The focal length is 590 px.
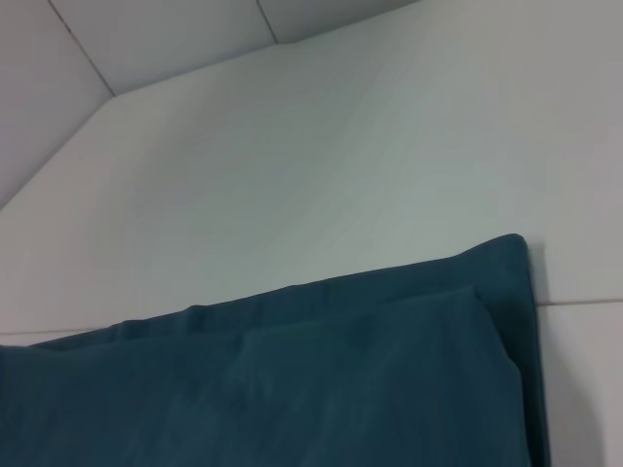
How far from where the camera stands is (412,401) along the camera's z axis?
34.4 centimetres

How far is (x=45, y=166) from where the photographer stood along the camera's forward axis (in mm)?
1018

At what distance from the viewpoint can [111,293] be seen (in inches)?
23.52

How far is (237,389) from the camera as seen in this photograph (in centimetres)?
41.6

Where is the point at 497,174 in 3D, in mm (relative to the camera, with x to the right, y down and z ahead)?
(147, -50, 481)

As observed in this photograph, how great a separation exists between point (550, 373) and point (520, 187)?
173 millimetres

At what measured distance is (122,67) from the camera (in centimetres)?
110.2

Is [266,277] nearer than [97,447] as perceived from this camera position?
No

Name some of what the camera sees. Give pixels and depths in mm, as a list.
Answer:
- shirt (321, 380): 389 mm

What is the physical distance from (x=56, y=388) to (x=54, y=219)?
370mm

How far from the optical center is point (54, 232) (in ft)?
2.570

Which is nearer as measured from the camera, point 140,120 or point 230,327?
point 230,327

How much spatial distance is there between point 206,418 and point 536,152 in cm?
32.8

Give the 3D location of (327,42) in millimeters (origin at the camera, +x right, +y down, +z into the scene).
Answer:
(16, -293, 897)

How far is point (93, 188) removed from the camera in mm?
846

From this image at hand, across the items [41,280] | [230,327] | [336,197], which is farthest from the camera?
[41,280]

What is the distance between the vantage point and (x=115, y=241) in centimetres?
68.3

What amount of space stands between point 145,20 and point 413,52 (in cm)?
51.7
